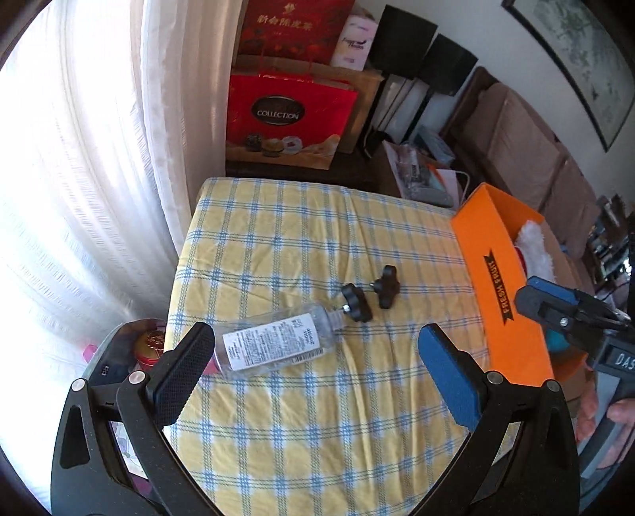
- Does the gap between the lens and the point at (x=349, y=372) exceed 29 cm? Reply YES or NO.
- NO.
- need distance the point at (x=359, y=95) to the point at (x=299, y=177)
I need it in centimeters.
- About 27.7 cm.
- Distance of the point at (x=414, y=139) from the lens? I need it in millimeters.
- About 1014 mm.
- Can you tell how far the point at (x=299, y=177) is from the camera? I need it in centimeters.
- About 59.4 cm.
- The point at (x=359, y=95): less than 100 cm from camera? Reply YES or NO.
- YES.
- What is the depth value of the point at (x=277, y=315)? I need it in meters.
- About 0.205 m.
